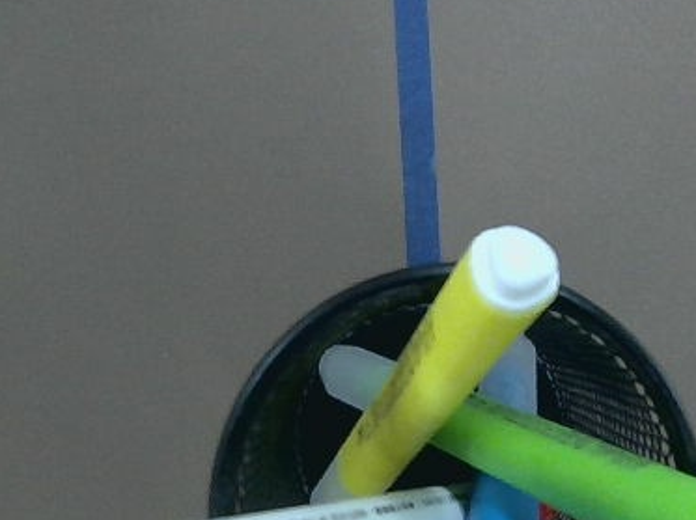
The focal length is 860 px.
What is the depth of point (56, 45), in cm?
25.1
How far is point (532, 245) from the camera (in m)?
0.136
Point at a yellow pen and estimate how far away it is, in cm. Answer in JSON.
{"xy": [441, 369], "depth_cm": 15.7}
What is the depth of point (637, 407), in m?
0.180
